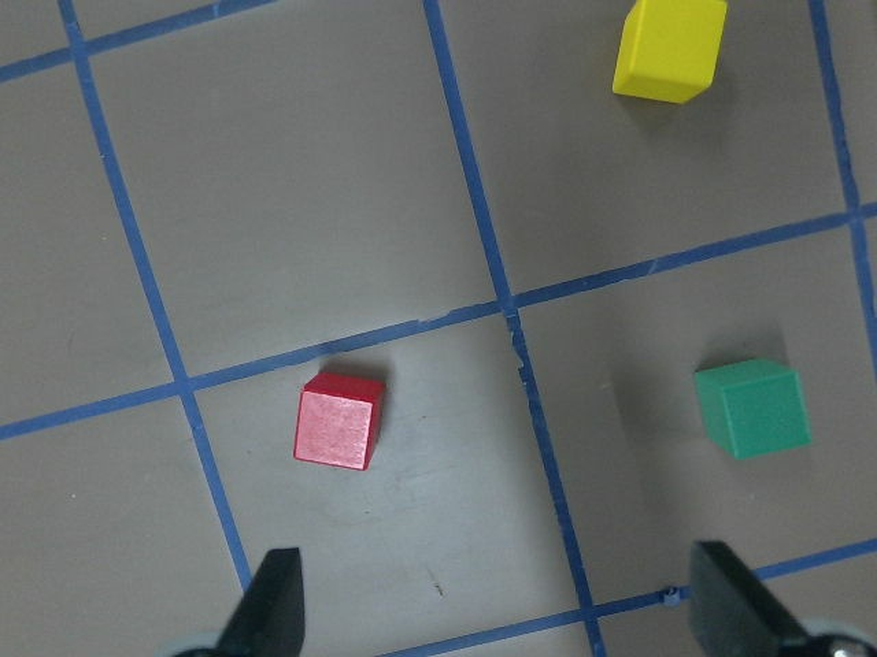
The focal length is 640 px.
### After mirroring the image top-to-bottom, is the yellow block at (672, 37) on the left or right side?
right

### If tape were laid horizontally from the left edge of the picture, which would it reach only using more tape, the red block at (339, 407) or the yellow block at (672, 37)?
the yellow block

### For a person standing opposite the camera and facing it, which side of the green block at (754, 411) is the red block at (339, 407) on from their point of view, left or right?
right

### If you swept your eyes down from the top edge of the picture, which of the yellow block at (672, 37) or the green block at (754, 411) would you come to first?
the yellow block

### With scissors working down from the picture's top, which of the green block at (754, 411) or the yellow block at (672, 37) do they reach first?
the yellow block

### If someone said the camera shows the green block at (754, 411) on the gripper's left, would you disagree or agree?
disagree

